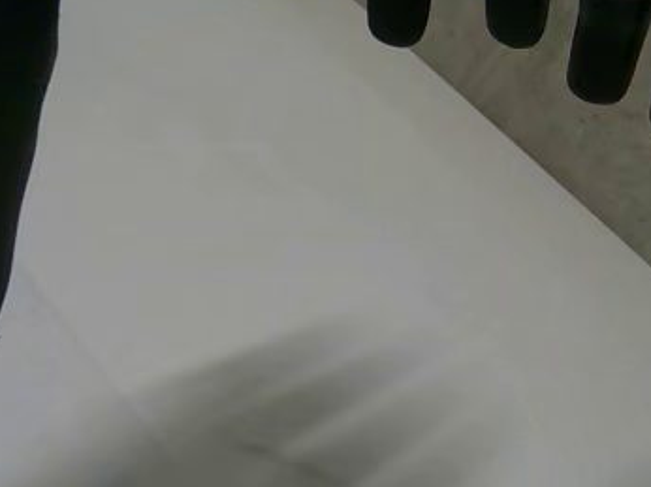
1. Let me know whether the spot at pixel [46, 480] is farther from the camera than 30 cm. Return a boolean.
False
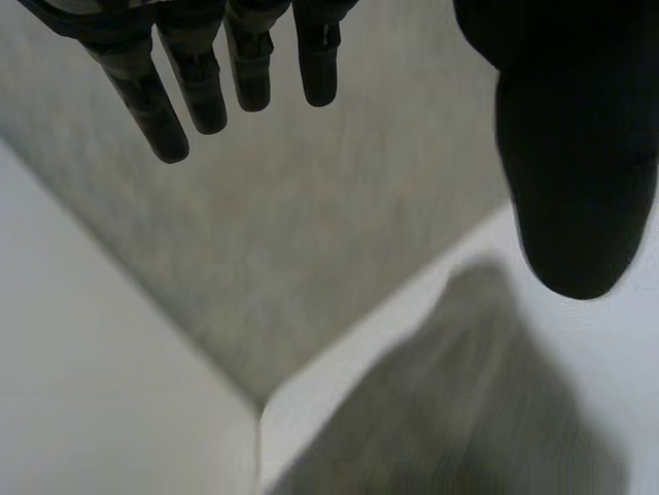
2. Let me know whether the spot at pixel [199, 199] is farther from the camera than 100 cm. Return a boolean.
False
